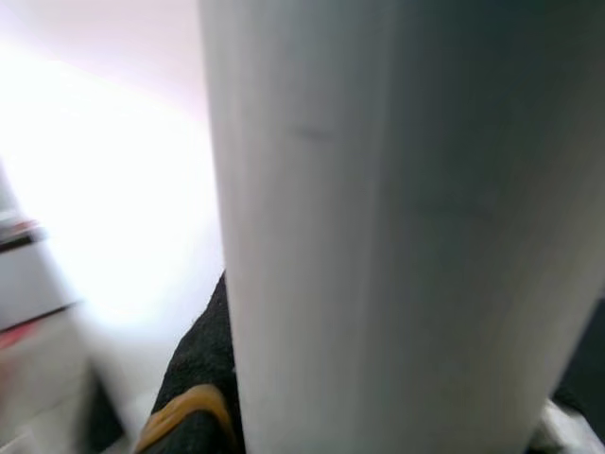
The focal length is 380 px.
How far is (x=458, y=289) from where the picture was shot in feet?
0.135

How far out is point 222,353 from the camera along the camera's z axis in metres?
0.068

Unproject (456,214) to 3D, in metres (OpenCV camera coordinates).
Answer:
(0.016, -0.001, 0.038)

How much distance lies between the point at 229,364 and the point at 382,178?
46 mm

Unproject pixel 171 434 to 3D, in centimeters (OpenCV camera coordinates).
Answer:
(-2.1, 3.4, 6.2)

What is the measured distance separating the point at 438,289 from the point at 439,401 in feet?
0.065

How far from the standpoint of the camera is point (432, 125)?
0.036 meters

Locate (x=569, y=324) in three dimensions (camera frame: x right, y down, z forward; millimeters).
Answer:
(34, 13, 47)

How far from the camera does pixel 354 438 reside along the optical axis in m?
0.064

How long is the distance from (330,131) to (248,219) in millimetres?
17

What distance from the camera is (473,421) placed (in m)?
0.054

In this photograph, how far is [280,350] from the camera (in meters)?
0.056

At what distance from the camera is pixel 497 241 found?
0.039 m

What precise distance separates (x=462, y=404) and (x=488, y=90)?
0.132ft

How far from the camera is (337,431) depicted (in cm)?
6.3

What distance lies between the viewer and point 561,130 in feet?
0.117

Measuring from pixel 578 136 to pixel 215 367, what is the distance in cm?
6.1

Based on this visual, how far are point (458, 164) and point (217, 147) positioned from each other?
1.28 inches
